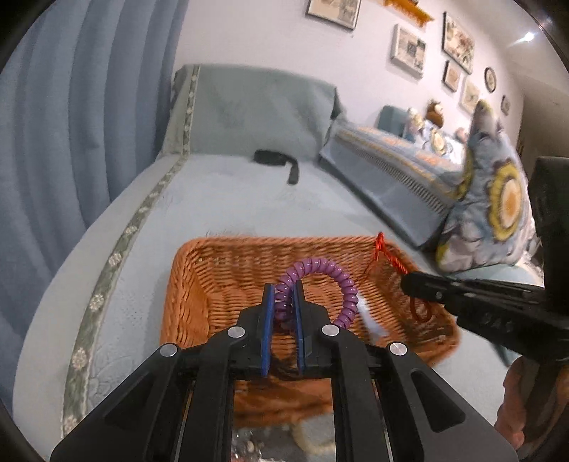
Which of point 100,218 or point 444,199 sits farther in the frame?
point 444,199

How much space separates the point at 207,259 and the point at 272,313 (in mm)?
165

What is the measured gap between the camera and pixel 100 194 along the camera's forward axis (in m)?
0.439

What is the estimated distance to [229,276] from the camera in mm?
257

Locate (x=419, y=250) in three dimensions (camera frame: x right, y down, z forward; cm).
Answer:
(33.6, 3.9, 46.7)

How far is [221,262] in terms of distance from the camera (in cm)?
24.9

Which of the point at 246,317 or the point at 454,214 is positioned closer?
the point at 246,317

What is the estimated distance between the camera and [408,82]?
1.045 m

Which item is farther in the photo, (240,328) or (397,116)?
(397,116)

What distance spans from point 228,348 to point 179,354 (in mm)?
19

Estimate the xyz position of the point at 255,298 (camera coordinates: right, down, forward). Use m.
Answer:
(-0.033, 0.074, 0.248)

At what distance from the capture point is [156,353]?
0.203ft

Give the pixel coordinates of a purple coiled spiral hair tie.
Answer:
(322,283)

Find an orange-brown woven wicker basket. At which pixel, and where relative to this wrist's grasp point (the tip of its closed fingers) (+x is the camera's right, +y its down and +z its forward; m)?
[199,284], offset (-0.095, 0.021, 0.098)

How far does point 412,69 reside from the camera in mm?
978

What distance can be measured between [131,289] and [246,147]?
84.0 cm

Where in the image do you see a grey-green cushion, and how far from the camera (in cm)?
[256,110], 87.7 cm

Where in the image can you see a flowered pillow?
[498, 199]

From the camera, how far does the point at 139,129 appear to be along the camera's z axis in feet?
2.114

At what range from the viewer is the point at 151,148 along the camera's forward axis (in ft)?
2.629

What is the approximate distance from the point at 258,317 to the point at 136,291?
22.9 cm

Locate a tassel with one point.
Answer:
[386, 254]

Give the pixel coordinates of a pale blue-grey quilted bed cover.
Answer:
[228, 199]
